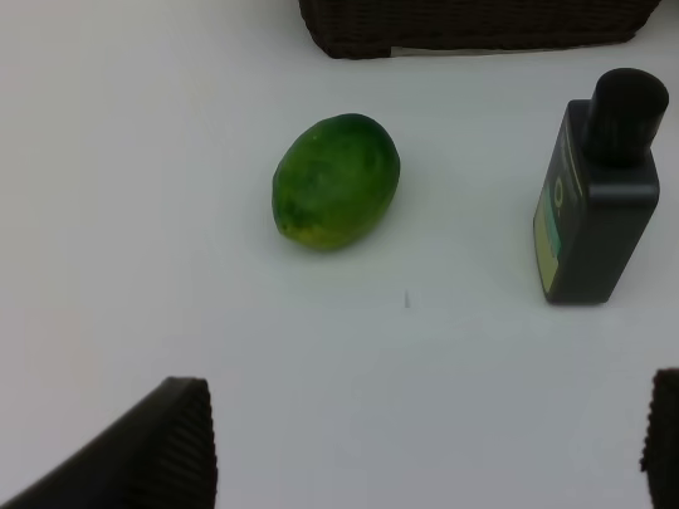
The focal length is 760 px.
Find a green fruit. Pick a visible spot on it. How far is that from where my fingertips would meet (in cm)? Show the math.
Where the fingertips would meet: pixel (429, 397), depth ≈ 12.4 cm
Green fruit: pixel (336, 180), depth ≈ 39.2 cm
Forward = object depth - fingertip depth = 39.2 - 12.4 = 26.8 cm
Right of the fingertips ≈ -4.1 cm
Down from the fingertips ≈ -4.6 cm
Distance = √(forward² + right² + down²) = √(26.8² + (-4.1)² + (-4.6)²) = 27.5 cm
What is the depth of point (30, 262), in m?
0.424
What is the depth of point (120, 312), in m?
0.410
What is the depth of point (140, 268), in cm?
42.7
